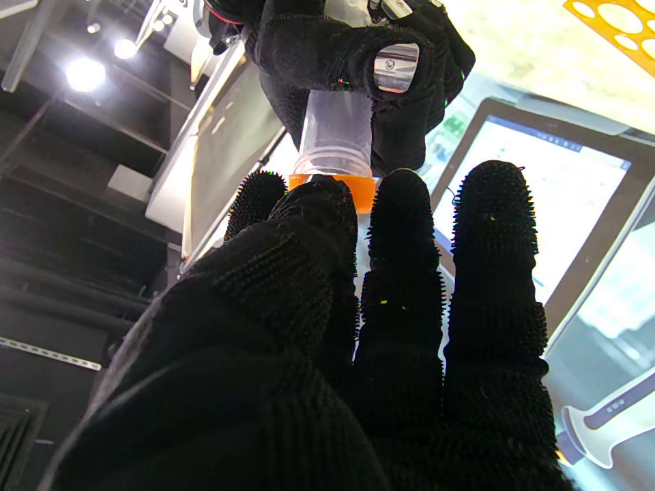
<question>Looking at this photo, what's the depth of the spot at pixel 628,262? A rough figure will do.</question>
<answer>0.6 m</answer>
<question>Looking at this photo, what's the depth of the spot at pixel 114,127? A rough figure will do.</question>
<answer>4.0 m</answer>
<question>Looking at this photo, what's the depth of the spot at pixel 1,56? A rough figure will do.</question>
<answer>3.8 m</answer>
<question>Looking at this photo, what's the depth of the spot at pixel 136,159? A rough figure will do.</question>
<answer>4.1 m</answer>
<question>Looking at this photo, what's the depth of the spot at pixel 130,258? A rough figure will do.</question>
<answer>3.3 m</answer>
